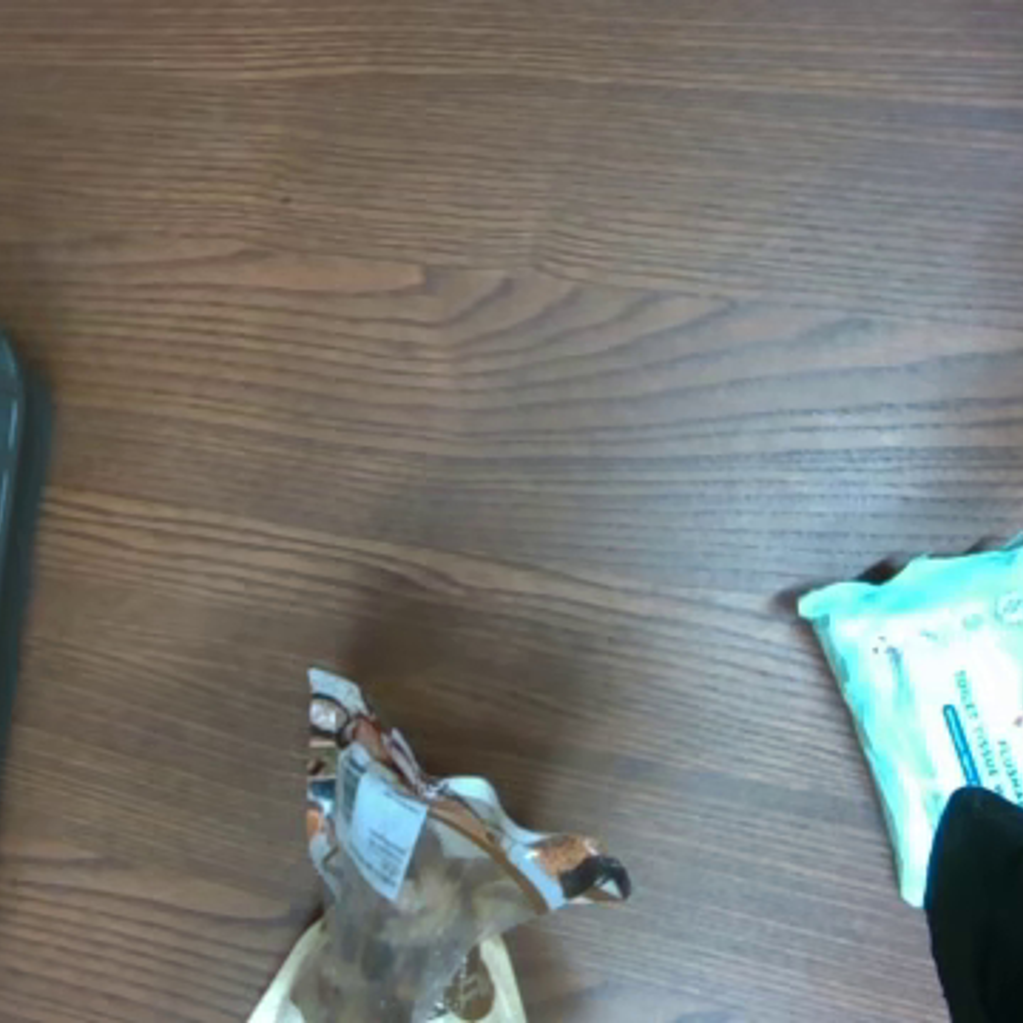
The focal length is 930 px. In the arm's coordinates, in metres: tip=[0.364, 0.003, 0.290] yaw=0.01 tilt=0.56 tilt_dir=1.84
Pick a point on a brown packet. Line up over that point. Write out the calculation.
Brown packet: at (441, 876)
Going straight down, the gripper lands at: (543, 657)
Offset right in the picture ≈ -0.031 m
Offset up in the picture ≈ -0.069 m
Picture right, in the arm's axes = (cos(yaw), sin(yaw)) = (cos(0.01), sin(0.01)) = (1.000, 0.010)
Picture up, in the arm's axes = (-sin(yaw), cos(yaw)) = (-0.010, 1.000)
Move = offset right × picture right + offset up × picture up = -0.031 × (1.000, 0.010) + (-0.069) × (-0.010, 1.000) = (-0.030, -0.069) m
Target = tip + move = (0.364, 0.003) + (-0.030, -0.069) = (0.334, -0.066) m
Length of the move = √((-0.030)² + (-0.069)²) = 0.075 m
Already lined up (within 0.02 m)? 0.075 ≥ 0.02, so no
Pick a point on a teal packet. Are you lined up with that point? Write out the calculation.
Teal packet: at (933, 637)
Going straight down, the gripper lands at: (543, 657)
Offset right in the picture ≈ 0.140 m
Offset up in the picture ≈ 0.012 m
Picture right, in the arm's axes = (cos(yaw), sin(yaw)) = (cos(0.01), sin(0.01)) = (1.000, 0.010)
Picture up, in the arm's axes = (-sin(yaw), cos(yaw)) = (-0.010, 1.000)
Move = offset right × picture right + offset up × picture up = 0.140 × (1.000, 0.010) + 0.012 × (-0.010, 1.000) = (0.140, 0.013) m
Target = tip + move = (0.364, 0.003) + (0.140, 0.013) = (0.504, 0.016) m
Length of the move = √(0.140² + 0.013²) = 0.141 m
Lined up (within 0.02 m)? 0.141 ≥ 0.02, so no
